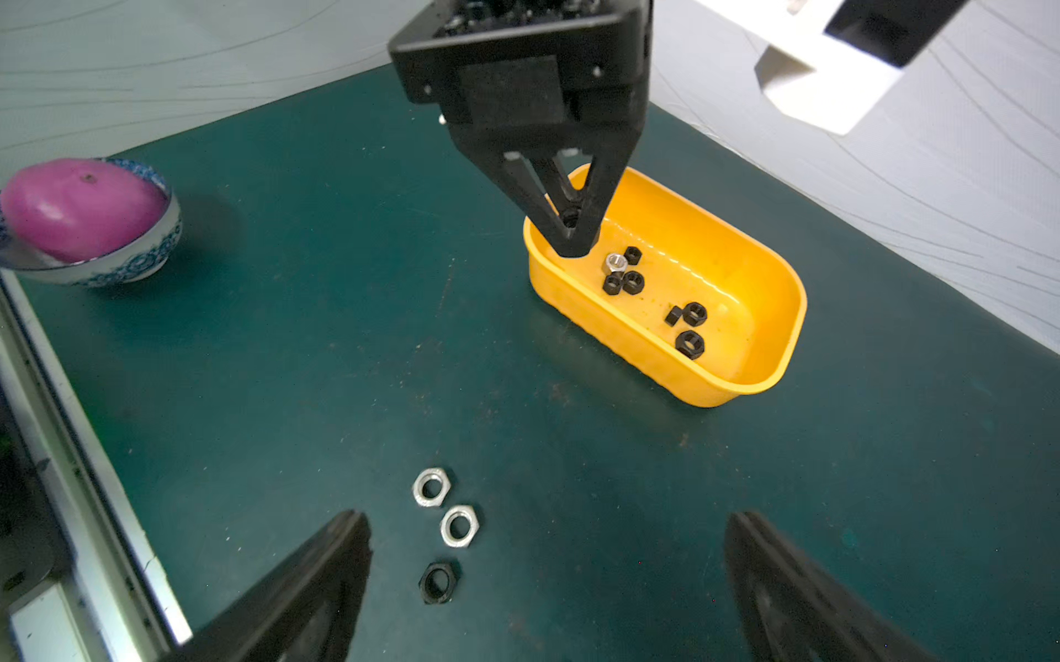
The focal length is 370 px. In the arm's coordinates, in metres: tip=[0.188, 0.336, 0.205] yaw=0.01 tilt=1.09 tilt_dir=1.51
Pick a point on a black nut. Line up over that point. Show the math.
Black nut: at (690, 341)
Spot straight below the gripper: (507, 581)
Error right in the picture ≈ 0.170 m
Error up in the picture ≈ 0.189 m
Picture right, in the arm's axes = (cos(yaw), sin(yaw)) = (cos(0.01), sin(0.01)) = (1.000, 0.010)
Picture up, in the arm's axes = (-sin(yaw), cos(yaw)) = (-0.010, 1.000)
Move = error right × picture right + error up × picture up = 0.170 × (1.000, 0.010) + 0.189 × (-0.010, 1.000) = (0.168, 0.191) m
Target = tip + move = (0.188, 0.336) + (0.168, 0.191) = (0.356, 0.527) m
Length of the move = √(0.168² + 0.191²) = 0.254 m
Lined up before the move (within 0.02 m)? 0.254 ≥ 0.02, so no
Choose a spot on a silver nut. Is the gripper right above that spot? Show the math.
Silver nut: at (432, 474)
Spot straight below the gripper: (507, 581)
Error right in the picture ≈ -0.059 m
Error up in the picture ≈ 0.061 m
Picture right, in the arm's axes = (cos(yaw), sin(yaw)) = (cos(0.01), sin(0.01)) = (1.000, 0.010)
Picture up, in the arm's axes = (-sin(yaw), cos(yaw)) = (-0.010, 1.000)
Move = error right × picture right + error up × picture up = -0.059 × (1.000, 0.010) + 0.061 × (-0.010, 1.000) = (-0.060, 0.060) m
Target = tip + move = (0.188, 0.336) + (-0.060, 0.060) = (0.128, 0.396) m
Length of the move = √((-0.060)² + 0.060²) = 0.085 m
Lined up (within 0.02 m)? 0.085 ≥ 0.02, so no
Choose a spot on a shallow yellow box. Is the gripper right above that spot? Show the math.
Shallow yellow box: at (704, 263)
Spot straight below the gripper: (507, 581)
Error right in the picture ≈ 0.202 m
Error up in the picture ≈ 0.281 m
Picture right, in the arm's axes = (cos(yaw), sin(yaw)) = (cos(0.01), sin(0.01)) = (1.000, 0.010)
Picture up, in the arm's axes = (-sin(yaw), cos(yaw)) = (-0.010, 1.000)
Move = error right × picture right + error up × picture up = 0.202 × (1.000, 0.010) + 0.281 × (-0.010, 1.000) = (0.199, 0.283) m
Target = tip + move = (0.188, 0.336) + (0.199, 0.283) = (0.387, 0.619) m
Length of the move = √(0.199² + 0.283²) = 0.346 m
Lined up (within 0.02 m)? 0.346 ≥ 0.02, so no
